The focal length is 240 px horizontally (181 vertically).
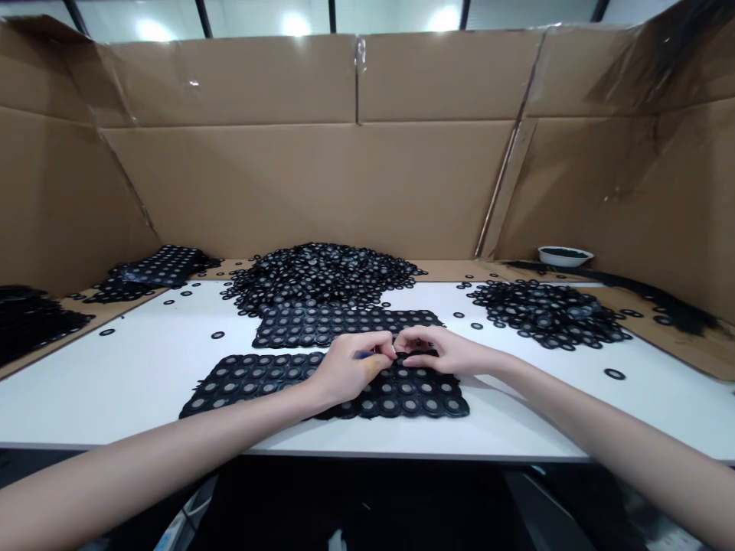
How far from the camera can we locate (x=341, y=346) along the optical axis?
0.849ft

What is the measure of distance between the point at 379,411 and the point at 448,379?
0.315 feet

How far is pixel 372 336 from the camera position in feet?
0.877

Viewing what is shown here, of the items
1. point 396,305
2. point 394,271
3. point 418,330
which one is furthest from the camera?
point 394,271

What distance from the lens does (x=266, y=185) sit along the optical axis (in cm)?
59.7

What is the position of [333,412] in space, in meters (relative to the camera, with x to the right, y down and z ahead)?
(-0.036, 0.190, 0.250)

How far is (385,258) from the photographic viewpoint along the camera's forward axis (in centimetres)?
63.4

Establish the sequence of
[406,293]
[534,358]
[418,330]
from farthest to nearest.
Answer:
[406,293]
[534,358]
[418,330]

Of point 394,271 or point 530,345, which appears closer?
point 530,345

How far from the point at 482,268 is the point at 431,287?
20.9cm

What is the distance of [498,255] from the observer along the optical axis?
0.718 meters

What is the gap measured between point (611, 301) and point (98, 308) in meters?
0.984

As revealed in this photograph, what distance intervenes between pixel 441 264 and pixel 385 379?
19.73 inches

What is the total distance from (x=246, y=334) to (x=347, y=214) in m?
0.453

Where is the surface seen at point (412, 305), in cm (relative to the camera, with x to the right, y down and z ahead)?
(8.7, 7.8, 47.0)

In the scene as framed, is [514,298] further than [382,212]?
No

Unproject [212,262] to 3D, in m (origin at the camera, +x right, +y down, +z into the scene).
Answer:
(-0.457, -0.051, 0.686)

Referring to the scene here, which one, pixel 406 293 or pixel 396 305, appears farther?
pixel 406 293

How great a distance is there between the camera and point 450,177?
0.602 m

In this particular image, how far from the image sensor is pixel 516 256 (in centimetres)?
71.6

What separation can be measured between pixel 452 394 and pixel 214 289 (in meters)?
0.528

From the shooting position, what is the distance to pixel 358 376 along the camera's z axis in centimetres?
23.2

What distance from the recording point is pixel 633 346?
0.367 meters
